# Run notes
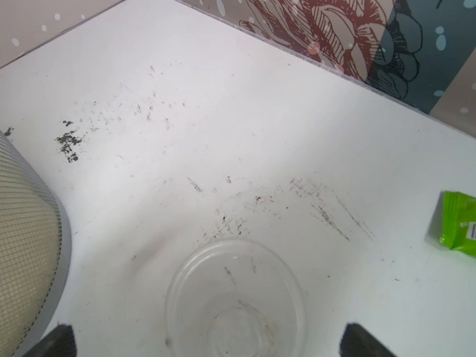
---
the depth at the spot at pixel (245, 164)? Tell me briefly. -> Roughly 278 millimeters.
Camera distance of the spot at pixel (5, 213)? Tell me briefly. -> Approximately 165 millimeters.
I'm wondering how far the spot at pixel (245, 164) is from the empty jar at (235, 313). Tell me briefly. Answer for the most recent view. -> I'd say 131 millimeters.
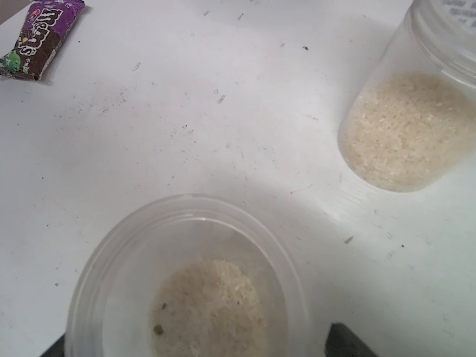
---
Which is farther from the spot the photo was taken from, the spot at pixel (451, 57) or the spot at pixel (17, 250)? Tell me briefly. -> The spot at pixel (17, 250) is more distant.
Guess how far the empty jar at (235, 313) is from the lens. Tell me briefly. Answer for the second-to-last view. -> That's 204 millimeters.
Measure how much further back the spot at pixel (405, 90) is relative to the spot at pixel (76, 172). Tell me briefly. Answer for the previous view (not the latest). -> Something like 103 millimeters.
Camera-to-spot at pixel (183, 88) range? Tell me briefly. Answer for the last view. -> Maybe 266 millimeters.
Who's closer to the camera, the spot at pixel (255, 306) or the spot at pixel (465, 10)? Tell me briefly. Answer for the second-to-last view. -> The spot at pixel (255, 306), it seems.
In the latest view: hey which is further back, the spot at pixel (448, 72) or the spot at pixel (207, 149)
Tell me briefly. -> The spot at pixel (207, 149) is farther.
